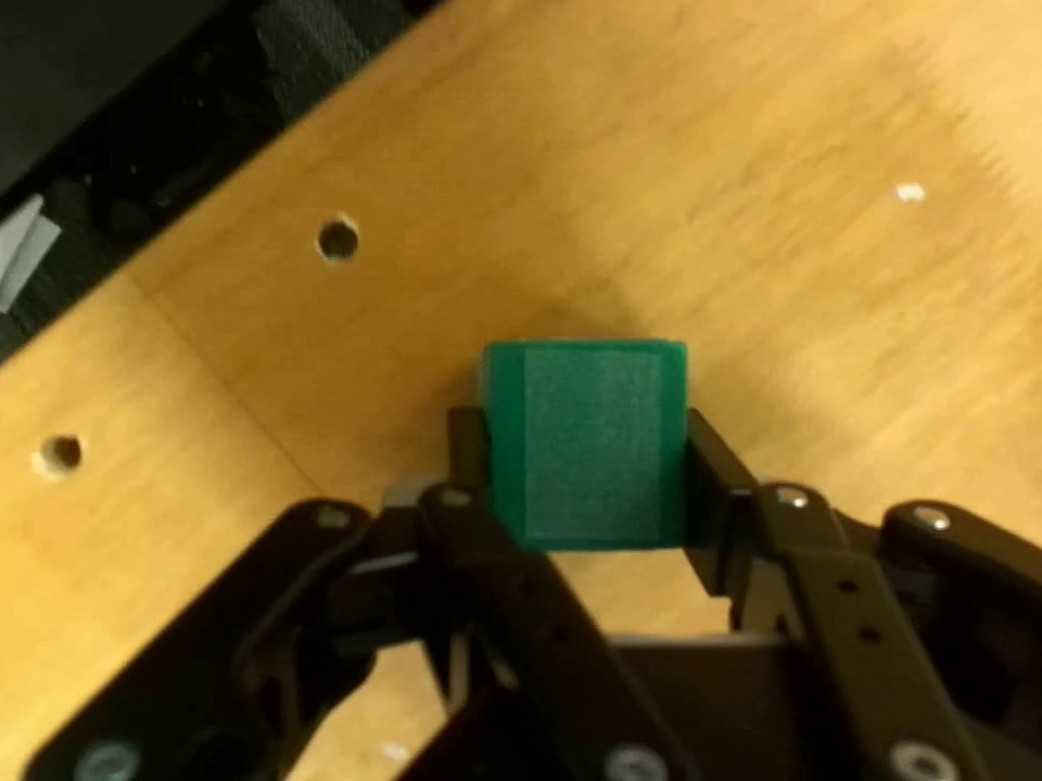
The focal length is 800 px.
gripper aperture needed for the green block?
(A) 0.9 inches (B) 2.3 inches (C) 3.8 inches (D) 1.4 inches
(D) 1.4 inches
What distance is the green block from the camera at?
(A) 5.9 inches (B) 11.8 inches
(A) 5.9 inches
